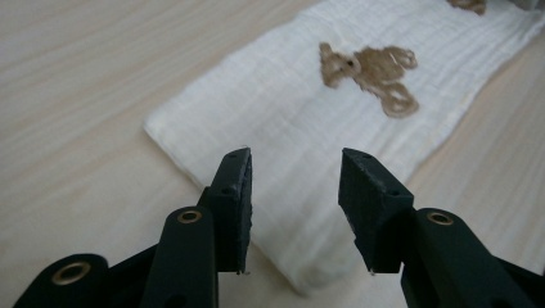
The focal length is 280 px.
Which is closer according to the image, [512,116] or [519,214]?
[519,214]

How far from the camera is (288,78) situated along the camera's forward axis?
196mm

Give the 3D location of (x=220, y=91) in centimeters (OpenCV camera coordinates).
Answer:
(-3.4, -4.1, 18.7)

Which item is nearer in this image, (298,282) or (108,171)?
(298,282)

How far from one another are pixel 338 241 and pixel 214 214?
9.3 centimetres

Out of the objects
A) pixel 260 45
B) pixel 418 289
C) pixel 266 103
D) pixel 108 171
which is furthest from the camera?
pixel 260 45

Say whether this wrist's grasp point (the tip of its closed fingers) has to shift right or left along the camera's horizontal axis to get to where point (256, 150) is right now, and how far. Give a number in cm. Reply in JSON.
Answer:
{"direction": "left", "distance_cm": 2.0}

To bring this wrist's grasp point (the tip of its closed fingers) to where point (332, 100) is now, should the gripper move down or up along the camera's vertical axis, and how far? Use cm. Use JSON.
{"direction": "up", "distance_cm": 4.3}

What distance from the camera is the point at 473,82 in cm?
20.6

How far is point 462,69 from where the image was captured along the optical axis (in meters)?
0.212

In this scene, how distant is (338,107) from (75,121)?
167 mm

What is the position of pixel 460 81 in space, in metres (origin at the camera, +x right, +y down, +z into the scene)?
(0.142, -0.054, 0.206)

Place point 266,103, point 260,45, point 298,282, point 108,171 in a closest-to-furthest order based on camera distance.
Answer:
1. point 298,282
2. point 108,171
3. point 266,103
4. point 260,45

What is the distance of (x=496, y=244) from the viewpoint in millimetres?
150

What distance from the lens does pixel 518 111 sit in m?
0.196

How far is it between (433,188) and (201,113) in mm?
149

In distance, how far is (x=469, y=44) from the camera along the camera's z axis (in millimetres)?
227

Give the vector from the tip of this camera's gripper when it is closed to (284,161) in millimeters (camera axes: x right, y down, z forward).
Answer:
(-3, -2, 53)

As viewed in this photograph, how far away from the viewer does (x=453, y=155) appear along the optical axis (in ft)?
0.574

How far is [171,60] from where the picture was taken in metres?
0.197

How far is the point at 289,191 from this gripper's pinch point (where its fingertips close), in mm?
47

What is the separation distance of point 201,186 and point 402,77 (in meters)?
0.163

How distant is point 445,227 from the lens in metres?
0.064

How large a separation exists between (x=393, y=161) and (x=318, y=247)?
0.072m

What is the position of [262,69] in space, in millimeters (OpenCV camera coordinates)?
(-6, -60, 199)

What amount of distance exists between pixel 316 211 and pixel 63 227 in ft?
0.431

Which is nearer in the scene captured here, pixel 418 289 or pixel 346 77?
pixel 418 289
